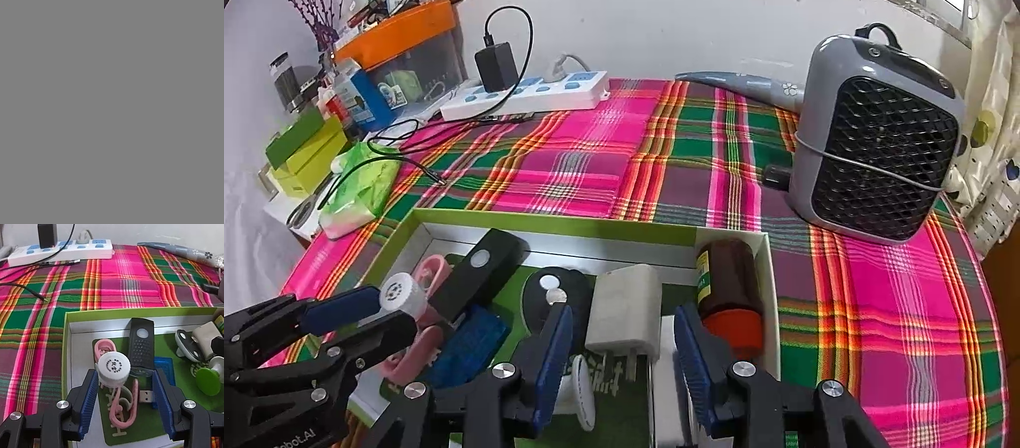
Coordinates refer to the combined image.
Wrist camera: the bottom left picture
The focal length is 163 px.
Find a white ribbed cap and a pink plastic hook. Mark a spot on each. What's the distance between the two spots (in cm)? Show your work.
White ribbed cap: pixel (114, 367), depth ≈ 12.8 cm
Pink plastic hook: pixel (113, 413), depth ≈ 11.9 cm
Offset in the image plane ≈ 3.7 cm
Depth offset = 12.8 - 11.9 = 0.9 cm
Total distance = √(offset in the image plane² + depth offset²) = √(3.7² + 0.9²) = 3.8 cm
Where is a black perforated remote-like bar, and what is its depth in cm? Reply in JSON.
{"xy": [141, 342], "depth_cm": 16.5}
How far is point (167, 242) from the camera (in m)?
0.540
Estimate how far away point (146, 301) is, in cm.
25.0
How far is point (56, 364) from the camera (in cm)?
16.3
